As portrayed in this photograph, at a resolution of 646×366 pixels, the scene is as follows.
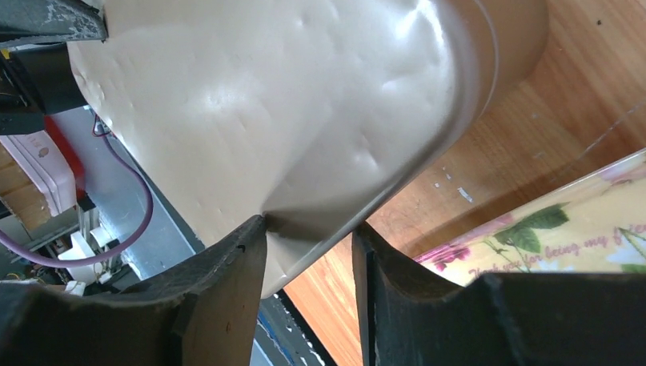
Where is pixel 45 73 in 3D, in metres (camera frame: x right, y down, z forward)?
(-0.260, -0.103, 0.317)

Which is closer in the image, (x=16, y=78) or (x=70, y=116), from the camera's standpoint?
(x=16, y=78)

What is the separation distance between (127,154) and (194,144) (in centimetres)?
33.4

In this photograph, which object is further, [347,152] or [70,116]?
[70,116]

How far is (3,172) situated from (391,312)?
0.797m

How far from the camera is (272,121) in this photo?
0.113 m

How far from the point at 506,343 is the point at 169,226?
1.538ft

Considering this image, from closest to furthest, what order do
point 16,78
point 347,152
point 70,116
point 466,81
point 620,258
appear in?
point 466,81
point 347,152
point 620,258
point 16,78
point 70,116

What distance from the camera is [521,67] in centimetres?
10.1

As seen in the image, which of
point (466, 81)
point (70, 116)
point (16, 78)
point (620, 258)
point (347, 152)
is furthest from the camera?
point (70, 116)

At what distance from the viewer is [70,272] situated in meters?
0.890

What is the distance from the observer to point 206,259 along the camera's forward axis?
96 millimetres

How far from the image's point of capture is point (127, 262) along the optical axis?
75.4 centimetres

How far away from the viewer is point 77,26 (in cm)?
15.2

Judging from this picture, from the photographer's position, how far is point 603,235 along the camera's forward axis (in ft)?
0.391

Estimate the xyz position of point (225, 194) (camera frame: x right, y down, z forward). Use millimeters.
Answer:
(-44, 5, 153)

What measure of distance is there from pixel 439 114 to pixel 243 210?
0.098m

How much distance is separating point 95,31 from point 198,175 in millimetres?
81

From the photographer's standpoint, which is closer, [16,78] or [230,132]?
[230,132]

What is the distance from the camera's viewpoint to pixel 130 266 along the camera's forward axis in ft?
2.497

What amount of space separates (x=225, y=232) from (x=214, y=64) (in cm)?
8.2

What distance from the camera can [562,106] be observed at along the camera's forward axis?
4.48 inches

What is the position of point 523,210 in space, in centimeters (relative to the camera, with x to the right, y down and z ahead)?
(7.2, 1.0, 12.2)
